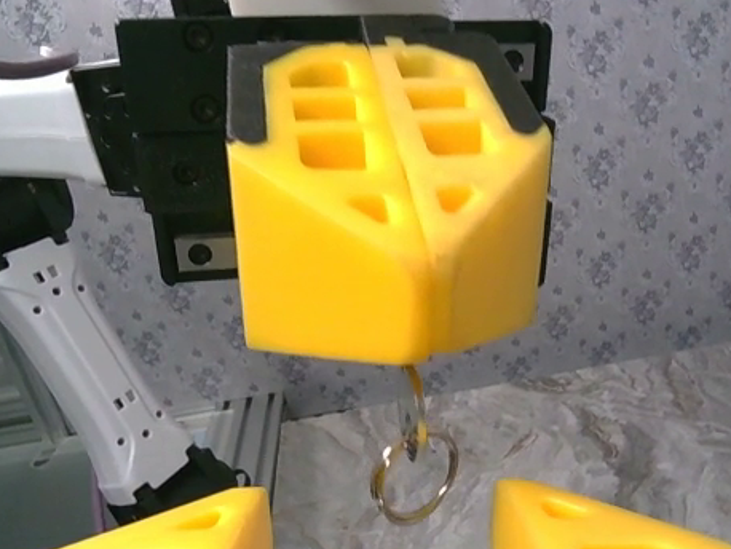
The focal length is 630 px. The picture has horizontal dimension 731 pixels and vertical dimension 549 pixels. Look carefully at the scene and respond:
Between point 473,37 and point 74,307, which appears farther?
point 74,307

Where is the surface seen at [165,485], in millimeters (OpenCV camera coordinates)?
(-147, 155, 456)

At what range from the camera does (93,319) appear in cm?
44.3

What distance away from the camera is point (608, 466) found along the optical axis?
0.598 meters

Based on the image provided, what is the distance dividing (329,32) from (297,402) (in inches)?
29.04

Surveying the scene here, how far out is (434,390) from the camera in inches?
33.15

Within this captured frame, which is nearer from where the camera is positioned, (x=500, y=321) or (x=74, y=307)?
(x=500, y=321)

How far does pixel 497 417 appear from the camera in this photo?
0.697 m

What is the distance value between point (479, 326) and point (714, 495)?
574mm

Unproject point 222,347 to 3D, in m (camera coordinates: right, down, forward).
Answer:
(-0.181, 0.092, 0.796)

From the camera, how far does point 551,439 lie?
648 mm

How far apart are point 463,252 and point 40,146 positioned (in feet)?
1.007

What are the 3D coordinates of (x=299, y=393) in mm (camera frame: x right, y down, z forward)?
(-87, 158, 828)

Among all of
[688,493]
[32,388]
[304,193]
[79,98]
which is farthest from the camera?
[32,388]

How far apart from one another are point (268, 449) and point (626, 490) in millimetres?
382

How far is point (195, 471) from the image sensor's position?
47.4 centimetres

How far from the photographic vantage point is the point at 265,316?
97 millimetres

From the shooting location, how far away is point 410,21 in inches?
5.13

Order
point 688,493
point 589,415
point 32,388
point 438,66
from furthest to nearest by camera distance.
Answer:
point 32,388, point 589,415, point 688,493, point 438,66

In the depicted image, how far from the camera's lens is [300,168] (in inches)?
3.51

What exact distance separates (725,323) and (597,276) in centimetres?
20.0

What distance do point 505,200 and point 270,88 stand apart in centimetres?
4.6

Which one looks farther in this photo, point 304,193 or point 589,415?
point 589,415
